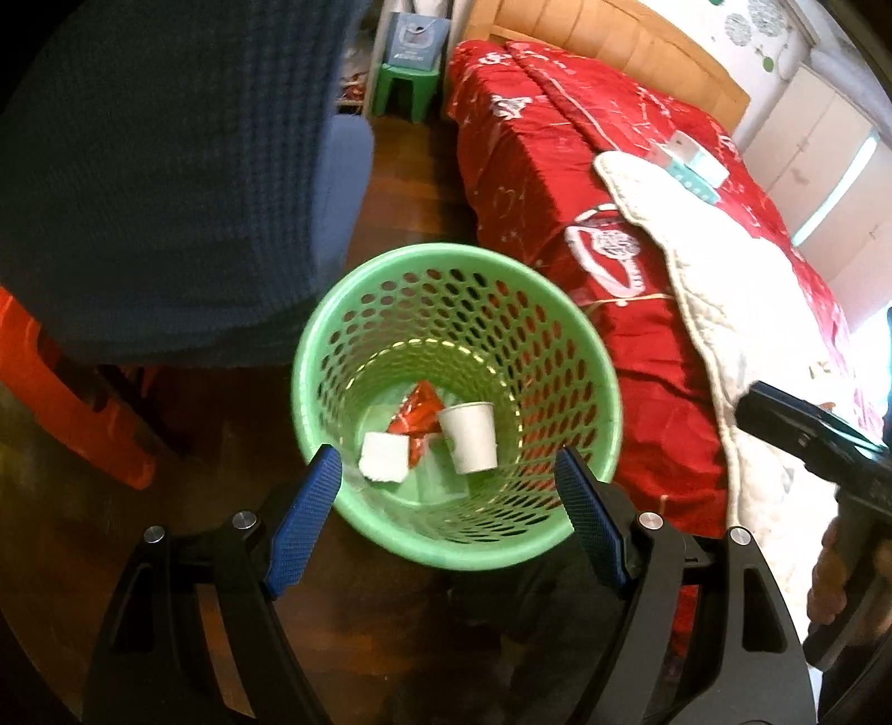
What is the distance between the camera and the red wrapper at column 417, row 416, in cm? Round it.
Close to 45 cm.
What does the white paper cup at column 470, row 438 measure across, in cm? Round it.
Best guess: 6 cm.
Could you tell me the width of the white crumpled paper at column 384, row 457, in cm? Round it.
Around 6 cm, I'd say.
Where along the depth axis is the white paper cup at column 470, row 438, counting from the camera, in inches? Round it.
About 16 in.
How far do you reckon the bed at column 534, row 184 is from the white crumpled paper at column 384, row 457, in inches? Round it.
Roughly 19 in in a straight line.
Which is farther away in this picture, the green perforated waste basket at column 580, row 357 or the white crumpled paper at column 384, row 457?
Farther: the white crumpled paper
